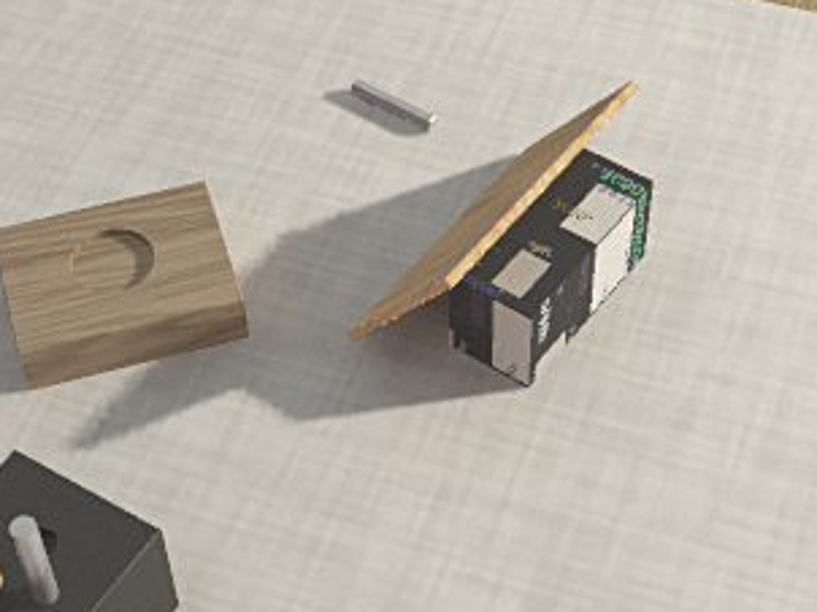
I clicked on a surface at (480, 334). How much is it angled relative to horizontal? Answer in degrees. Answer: 90°
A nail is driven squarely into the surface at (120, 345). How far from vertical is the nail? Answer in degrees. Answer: 89°
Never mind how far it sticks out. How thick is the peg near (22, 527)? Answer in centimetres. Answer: 0.8 centimetres
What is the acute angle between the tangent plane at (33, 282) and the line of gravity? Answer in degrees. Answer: 90°
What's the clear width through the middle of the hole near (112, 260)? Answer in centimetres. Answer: 3.2 centimetres
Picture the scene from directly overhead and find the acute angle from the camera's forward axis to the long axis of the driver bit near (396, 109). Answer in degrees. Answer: 53°
